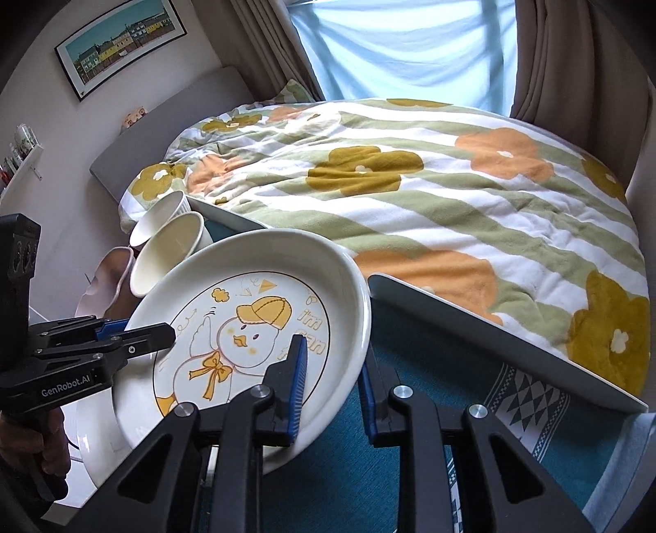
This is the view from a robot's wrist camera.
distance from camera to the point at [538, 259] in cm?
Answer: It's about 34.4 centimeters away.
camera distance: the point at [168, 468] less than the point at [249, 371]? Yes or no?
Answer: yes
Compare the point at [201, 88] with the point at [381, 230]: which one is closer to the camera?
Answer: It's the point at [381, 230].
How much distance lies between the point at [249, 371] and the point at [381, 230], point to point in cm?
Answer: Straight line: 38.9 centimeters.
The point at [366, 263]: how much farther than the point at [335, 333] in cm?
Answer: Around 31.0 centimeters, I think.
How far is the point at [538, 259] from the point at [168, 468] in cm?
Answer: Roughly 53.2 centimeters.
